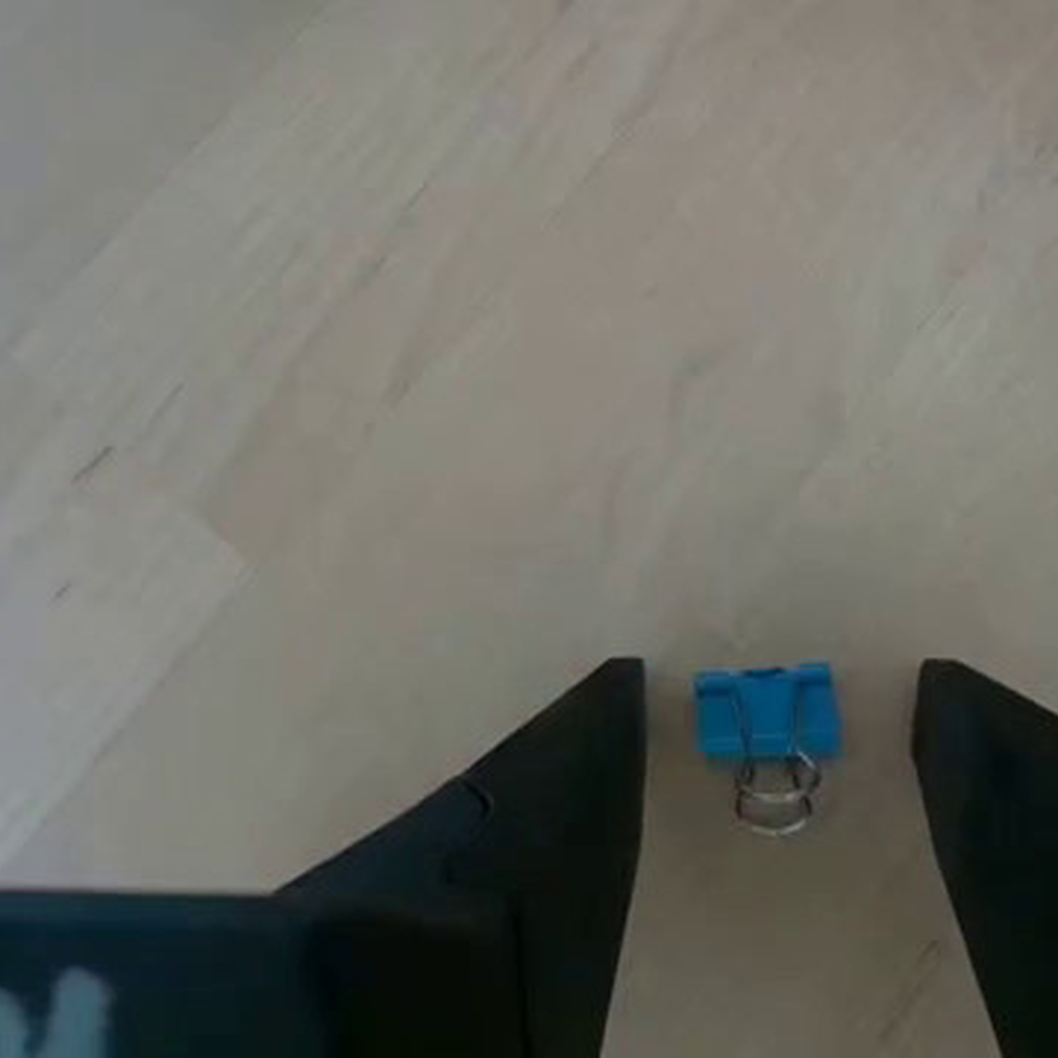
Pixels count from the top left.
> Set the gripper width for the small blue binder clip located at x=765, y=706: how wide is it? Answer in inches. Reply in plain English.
The small blue binder clip located at x=765, y=706 measures 0.5 inches across.
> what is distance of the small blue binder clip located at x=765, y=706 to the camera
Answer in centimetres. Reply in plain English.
Seen from the camera, the small blue binder clip located at x=765, y=706 lies at a depth of 10.0 centimetres.
